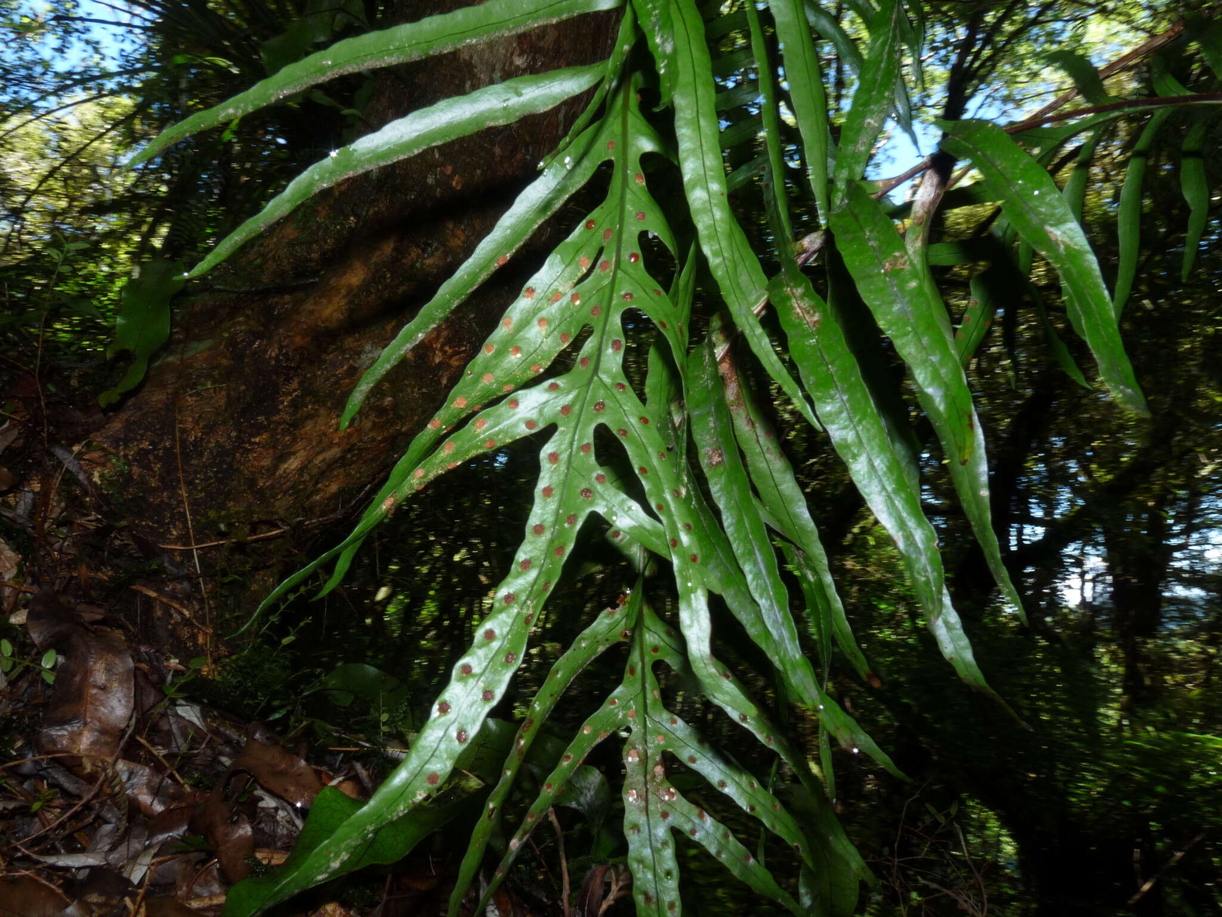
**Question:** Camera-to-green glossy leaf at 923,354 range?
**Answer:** approximately 12.5 in

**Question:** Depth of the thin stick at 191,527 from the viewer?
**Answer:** approximately 23.5 in

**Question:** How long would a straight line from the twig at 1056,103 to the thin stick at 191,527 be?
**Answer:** approximately 23.3 in

